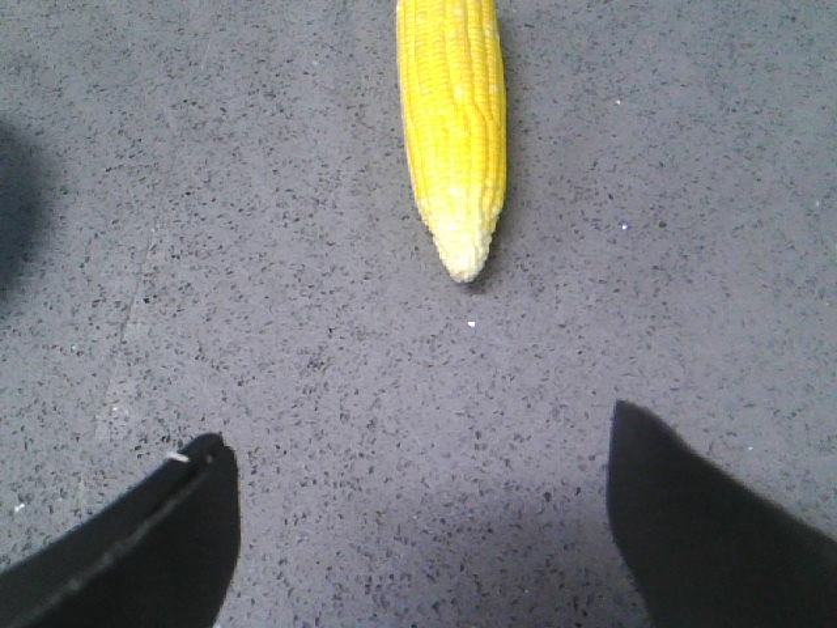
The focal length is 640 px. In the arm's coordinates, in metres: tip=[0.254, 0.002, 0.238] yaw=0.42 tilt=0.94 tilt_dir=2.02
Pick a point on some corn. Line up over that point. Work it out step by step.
Corn: at (449, 38)
Spot straight below the gripper: (450, 593)
Offset right in the picture ≈ 0.012 m
Offset up in the picture ≈ 0.227 m
Picture right, in the arm's axes = (cos(yaw), sin(yaw)) = (cos(0.42), sin(0.42)) = (0.913, 0.408)
Picture up, in the arm's axes = (-sin(yaw), cos(yaw)) = (-0.408, 0.913)
Move = offset right · picture right + offset up · picture up = 0.012 · (0.913, 0.408) + 0.227 · (-0.408, 0.913) = (-0.082, 0.212) m
Goal = tip + move = (0.254, 0.002) + (-0.082, 0.212) = (0.172, 0.214) m
Distance to move = √((-0.082)² + 0.212²) = 0.227 m
Lined up already (within 0.02 m)? 0.227 ≥ 0.02, so no
